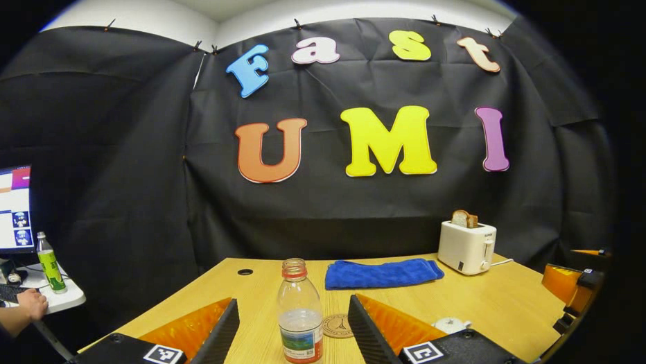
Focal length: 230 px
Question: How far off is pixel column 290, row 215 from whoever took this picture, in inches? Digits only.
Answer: 28.4

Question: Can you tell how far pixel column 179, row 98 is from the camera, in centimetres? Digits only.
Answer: 74.9

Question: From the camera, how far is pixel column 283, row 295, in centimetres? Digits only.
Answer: 19.4

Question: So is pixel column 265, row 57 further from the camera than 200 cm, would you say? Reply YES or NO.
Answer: NO

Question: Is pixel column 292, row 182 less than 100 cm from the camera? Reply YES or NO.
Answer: YES

